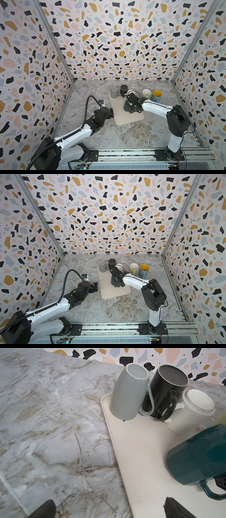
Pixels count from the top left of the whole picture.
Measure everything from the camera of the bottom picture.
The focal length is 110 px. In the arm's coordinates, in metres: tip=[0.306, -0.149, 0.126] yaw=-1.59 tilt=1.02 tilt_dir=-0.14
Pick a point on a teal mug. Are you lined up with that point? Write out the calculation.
Teal mug: at (207, 455)
Where the gripper would land, going straight down: (98, 509)
Gap right in the image ≈ 0.160 m
Gap up in the image ≈ 0.065 m
Image right, in the arm's axes = (cos(yaw), sin(yaw)) = (cos(-1.59), sin(-1.59)) = (-0.019, -1.000)
Image up, in the arm's axes = (-sin(yaw), cos(yaw)) = (1.000, -0.019)
Move = gap right · image right + gap up · image up = 0.160 · (-0.019, -1.000) + 0.065 · (1.000, -0.019) = (0.062, -0.161) m
Goal = tip + move = (0.306, -0.149) + (0.062, -0.161) = (0.368, -0.310) m
Distance to move = √(0.062² + (-0.161)²) = 0.173 m
Lined up (within 0.02 m)? 0.173 ≥ 0.02, so no
